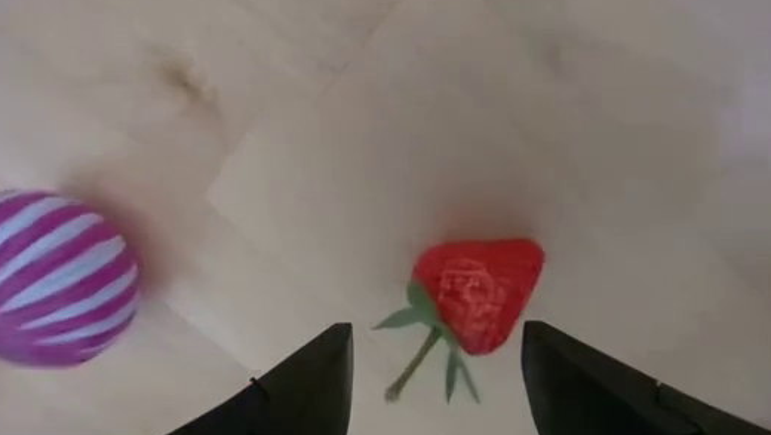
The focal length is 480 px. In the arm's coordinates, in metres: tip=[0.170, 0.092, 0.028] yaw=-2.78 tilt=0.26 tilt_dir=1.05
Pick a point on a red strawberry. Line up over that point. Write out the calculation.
Red strawberry: at (479, 293)
Where the gripper would land: (441, 317)
Offset right in the image ≈ 0.009 m
Offset up in the image ≈ 0.006 m
Image right, in the arm's axes = (cos(yaw), sin(yaw)) = (cos(-2.78), sin(-2.78)) = (-0.935, -0.354)
Image up, in the arm's axes = (-sin(yaw), cos(yaw)) = (0.354, -0.935)
Move = offset right × image right + offset up × image up = 0.009 × (-0.935, -0.354) + 0.006 × (0.354, -0.935) = (-0.006, -0.009) m
Goal = tip + move = (0.170, 0.092) + (-0.006, -0.009) = (0.164, 0.083) m
Distance to move = √((-0.006)² + (-0.009)²) = 0.011 m
Lined up to begin with (within 0.02 m)? 0.011 < 0.02, so yes
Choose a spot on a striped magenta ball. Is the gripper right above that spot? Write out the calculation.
Striped magenta ball: at (36, 297)
Where the gripper would land: (441, 317)
Offset right in the image ≈ -0.107 m
Offset up in the image ≈ -0.002 m
Image right, in the arm's axes = (cos(yaw), sin(yaw)) = (cos(-2.78), sin(-2.78)) = (-0.935, -0.354)
Image up, in the arm's axes = (-sin(yaw), cos(yaw)) = (0.354, -0.935)
Move = offset right × image right + offset up × image up = -0.107 × (-0.935, -0.354) + (-0.002) × (0.354, -0.935) = (0.099, 0.040) m
Goal = tip + move = (0.170, 0.092) + (0.099, 0.040) = (0.269, 0.132) m
Distance to move = √(0.099² + 0.040²) = 0.107 m
Lined up (within 0.02 m)? 0.107 ≥ 0.02, so no
